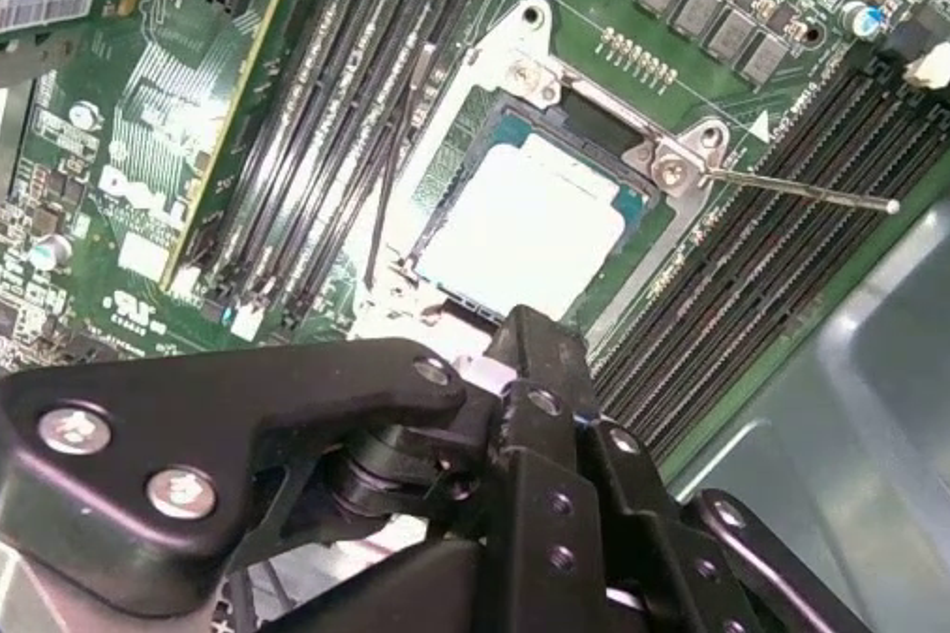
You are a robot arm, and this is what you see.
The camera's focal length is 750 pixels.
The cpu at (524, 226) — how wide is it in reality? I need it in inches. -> 1.7 in
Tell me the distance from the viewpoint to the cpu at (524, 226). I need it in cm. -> 20.7 cm
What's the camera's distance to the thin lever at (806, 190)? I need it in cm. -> 19.8 cm
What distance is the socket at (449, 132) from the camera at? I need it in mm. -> 201 mm
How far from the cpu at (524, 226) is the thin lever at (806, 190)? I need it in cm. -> 7.6 cm
